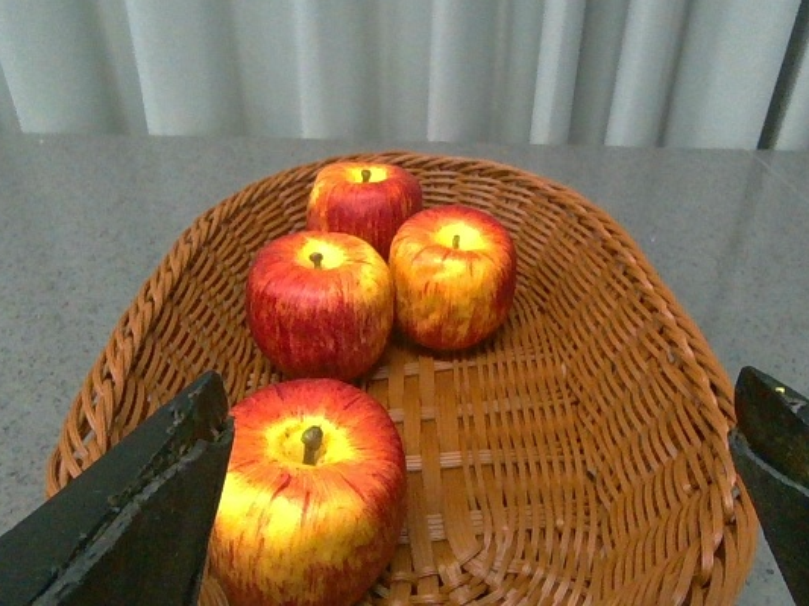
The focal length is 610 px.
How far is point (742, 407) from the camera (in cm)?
9.7
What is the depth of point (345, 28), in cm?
60.1
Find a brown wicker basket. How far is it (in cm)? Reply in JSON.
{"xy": [572, 476], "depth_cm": 25.2}
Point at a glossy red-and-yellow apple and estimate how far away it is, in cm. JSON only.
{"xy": [454, 255], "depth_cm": 29.2}
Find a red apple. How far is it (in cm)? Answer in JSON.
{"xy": [319, 286], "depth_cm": 26.5}
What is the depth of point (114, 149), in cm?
61.3
